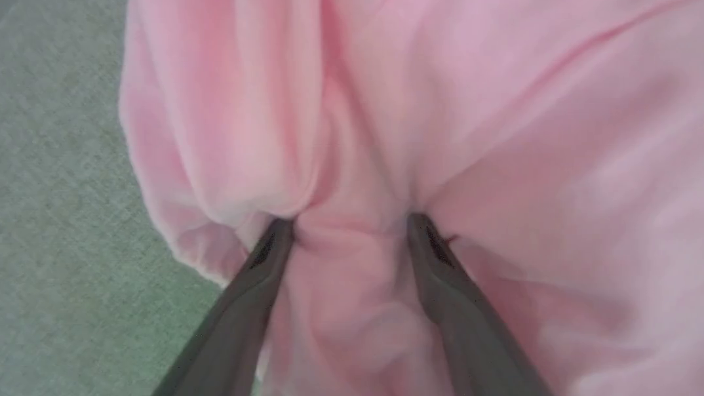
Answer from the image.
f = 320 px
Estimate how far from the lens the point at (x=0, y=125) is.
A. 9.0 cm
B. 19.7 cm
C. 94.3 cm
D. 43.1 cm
A. 9.0 cm
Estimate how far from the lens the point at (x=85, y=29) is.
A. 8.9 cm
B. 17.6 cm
A. 8.9 cm
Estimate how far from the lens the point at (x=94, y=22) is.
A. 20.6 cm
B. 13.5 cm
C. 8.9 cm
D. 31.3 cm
C. 8.9 cm
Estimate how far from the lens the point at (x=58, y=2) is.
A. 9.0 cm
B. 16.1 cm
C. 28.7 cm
A. 9.0 cm
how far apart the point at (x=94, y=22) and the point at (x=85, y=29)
0.4 cm
